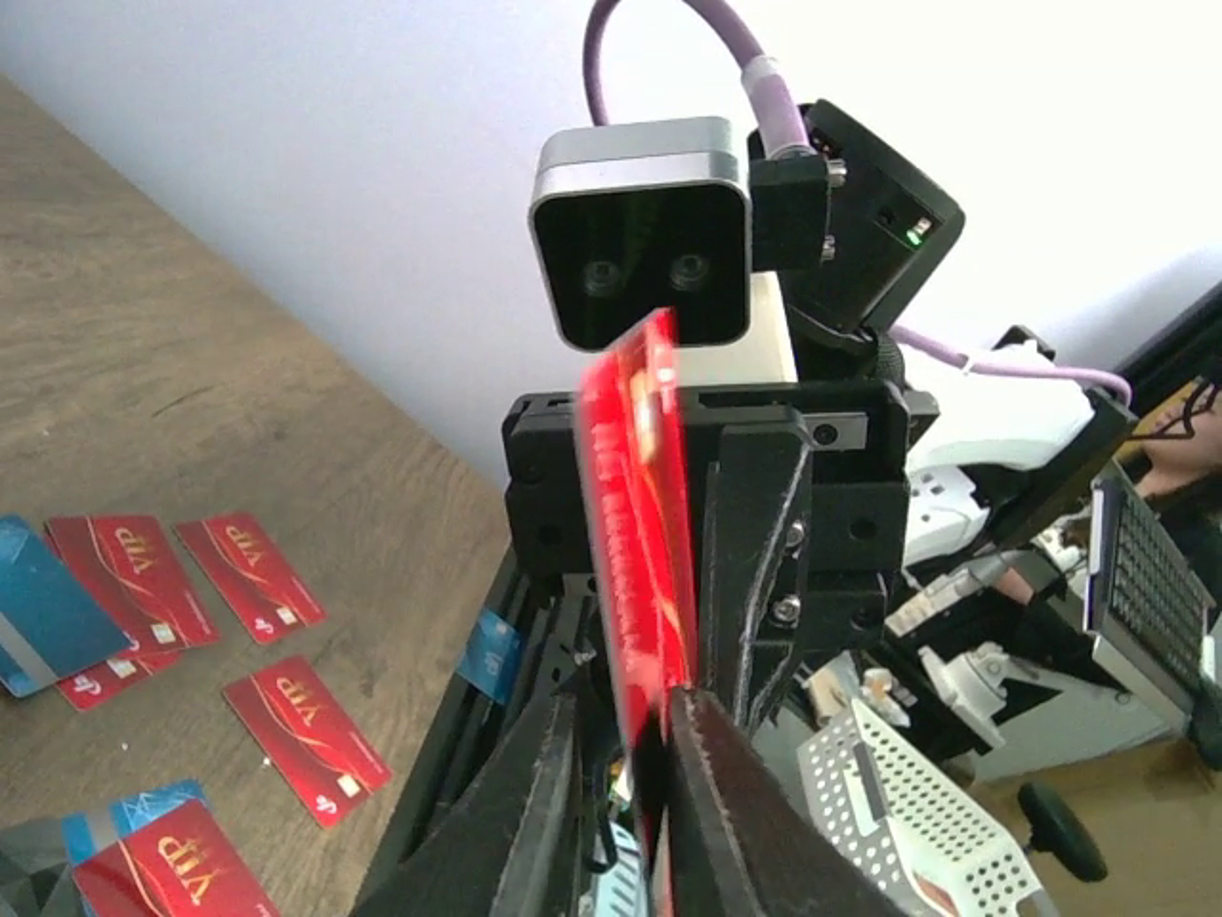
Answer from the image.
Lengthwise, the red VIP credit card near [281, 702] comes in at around 0.08 meters.
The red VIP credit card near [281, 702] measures 0.05 meters across.
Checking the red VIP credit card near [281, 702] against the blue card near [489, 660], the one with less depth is the red VIP credit card.
